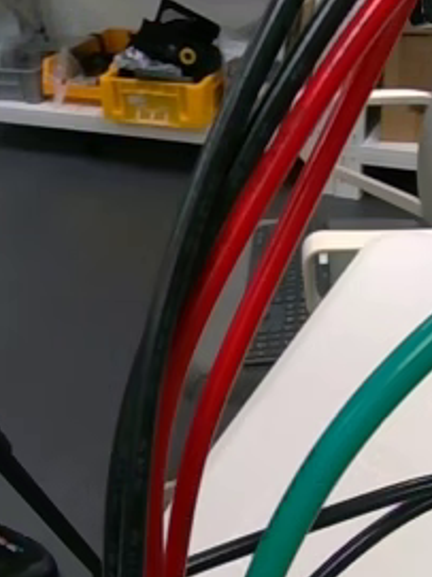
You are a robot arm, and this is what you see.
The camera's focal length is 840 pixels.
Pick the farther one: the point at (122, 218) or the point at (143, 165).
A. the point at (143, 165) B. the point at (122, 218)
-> A
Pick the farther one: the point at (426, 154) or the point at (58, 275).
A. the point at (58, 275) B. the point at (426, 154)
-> A
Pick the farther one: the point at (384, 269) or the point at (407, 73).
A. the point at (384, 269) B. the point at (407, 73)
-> B
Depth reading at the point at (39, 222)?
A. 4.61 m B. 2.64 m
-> B
